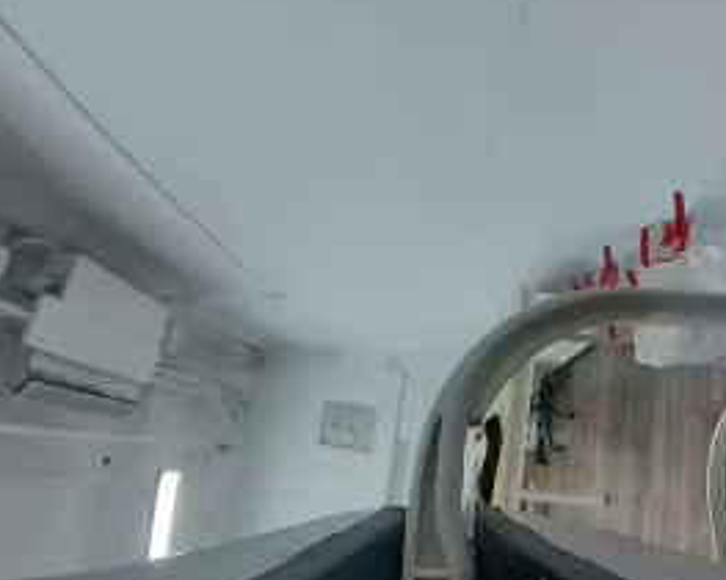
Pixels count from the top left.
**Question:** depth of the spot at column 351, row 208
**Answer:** 1.172 m.

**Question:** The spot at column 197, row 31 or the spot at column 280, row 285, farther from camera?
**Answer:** The spot at column 280, row 285.

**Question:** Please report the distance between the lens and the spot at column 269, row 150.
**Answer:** 0.995 m.

